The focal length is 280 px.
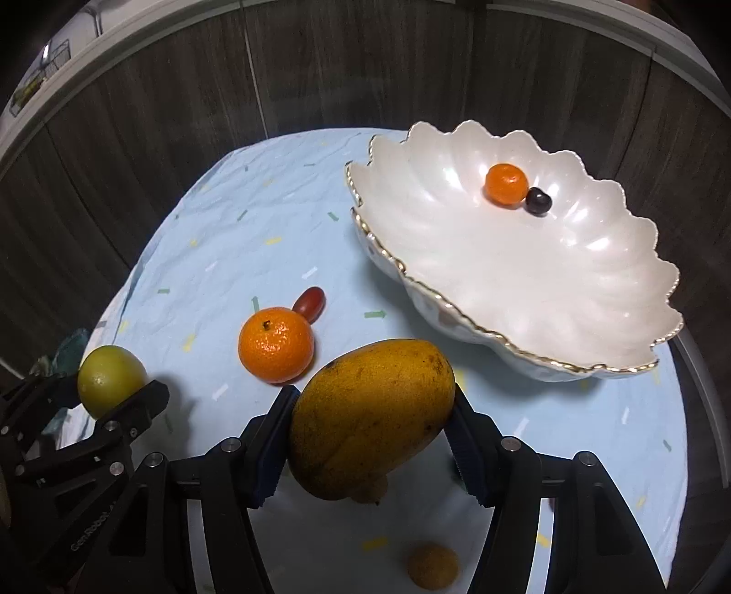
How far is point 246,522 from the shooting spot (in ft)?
0.155

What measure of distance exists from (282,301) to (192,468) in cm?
15.0

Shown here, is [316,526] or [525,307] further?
[525,307]

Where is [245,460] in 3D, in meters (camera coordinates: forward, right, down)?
(0.068, -0.036, 0.042)

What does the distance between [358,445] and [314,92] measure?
1.736 feet

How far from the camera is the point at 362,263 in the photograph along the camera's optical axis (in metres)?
0.218

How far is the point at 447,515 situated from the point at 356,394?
9.8 cm

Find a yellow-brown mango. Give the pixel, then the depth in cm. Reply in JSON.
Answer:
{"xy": [372, 417], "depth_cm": 8.7}

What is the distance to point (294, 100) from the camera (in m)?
0.374

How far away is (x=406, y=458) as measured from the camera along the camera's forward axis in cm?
9.2

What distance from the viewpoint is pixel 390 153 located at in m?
0.219

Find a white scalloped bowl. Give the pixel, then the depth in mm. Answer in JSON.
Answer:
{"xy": [458, 255], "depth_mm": 211}

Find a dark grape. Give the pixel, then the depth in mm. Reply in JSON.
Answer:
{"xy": [537, 200], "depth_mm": 229}

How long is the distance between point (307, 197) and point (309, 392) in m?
0.232

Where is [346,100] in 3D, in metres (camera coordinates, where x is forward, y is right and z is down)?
(0.410, -0.042, -0.397)

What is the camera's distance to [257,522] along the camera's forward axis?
117 mm

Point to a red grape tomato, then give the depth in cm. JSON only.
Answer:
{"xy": [310, 301], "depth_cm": 18.6}

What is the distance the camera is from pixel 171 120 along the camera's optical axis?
0.295 meters

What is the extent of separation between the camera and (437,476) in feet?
0.434

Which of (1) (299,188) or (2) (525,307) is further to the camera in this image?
(1) (299,188)

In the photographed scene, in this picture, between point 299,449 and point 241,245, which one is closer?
point 299,449
